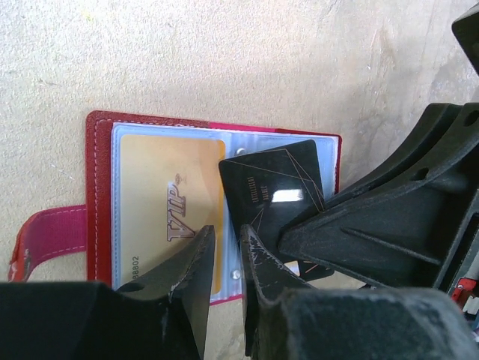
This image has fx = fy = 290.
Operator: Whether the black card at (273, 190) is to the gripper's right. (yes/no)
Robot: yes
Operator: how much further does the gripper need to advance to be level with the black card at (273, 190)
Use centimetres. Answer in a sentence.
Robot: Along the tool axis, the black card at (273, 190) sits beyond the tool tip by 3cm.
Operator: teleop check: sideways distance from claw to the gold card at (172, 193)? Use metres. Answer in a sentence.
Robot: The side-to-side move that centers the gripper on the gold card at (172, 193) is 0.03m to the left.
